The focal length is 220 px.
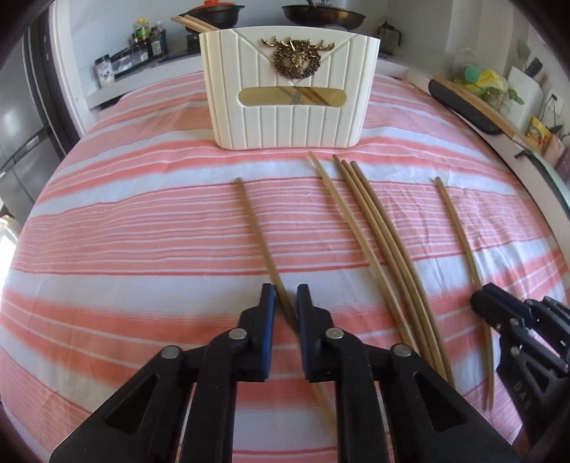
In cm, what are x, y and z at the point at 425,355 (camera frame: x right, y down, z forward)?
(8.8, 7.4, 9.9)

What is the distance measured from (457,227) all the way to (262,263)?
18.2cm

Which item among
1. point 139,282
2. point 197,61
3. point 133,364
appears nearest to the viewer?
point 133,364

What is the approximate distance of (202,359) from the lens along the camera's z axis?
0.07m

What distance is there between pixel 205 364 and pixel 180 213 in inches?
5.06

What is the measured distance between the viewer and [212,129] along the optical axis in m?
0.24

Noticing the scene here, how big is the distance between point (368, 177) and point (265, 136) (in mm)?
107

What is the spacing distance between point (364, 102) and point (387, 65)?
54.4 centimetres

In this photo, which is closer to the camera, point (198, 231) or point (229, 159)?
point (198, 231)

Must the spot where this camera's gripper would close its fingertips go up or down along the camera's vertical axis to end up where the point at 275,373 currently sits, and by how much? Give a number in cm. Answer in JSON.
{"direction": "down", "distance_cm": 3.8}

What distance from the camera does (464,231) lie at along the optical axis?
0.515ft

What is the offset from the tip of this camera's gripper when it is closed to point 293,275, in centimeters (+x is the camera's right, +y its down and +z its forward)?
(0.6, -1.0, 0.3)

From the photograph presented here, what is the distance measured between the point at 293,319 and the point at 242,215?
0.271 ft

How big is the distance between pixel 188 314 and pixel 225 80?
0.18 metres

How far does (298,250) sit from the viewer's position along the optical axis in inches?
5.64

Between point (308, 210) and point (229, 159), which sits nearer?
point (308, 210)

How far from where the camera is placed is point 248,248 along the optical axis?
0.14 metres

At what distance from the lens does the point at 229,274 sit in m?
0.13

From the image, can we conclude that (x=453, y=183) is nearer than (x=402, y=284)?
No

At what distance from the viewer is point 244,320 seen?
9.1cm

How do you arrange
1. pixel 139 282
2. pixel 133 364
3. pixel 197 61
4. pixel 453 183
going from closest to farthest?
1. pixel 133 364
2. pixel 139 282
3. pixel 453 183
4. pixel 197 61

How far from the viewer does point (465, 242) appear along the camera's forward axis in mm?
150

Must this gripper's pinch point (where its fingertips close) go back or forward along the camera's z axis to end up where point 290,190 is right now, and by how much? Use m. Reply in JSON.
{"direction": "forward", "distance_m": 0.044}

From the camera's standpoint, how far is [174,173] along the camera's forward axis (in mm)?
188

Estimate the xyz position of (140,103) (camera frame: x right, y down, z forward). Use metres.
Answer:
(-0.305, -0.283, 0.334)

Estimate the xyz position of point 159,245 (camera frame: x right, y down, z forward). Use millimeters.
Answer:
(-90, 7, 143)

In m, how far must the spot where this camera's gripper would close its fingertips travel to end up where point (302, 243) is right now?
0.04
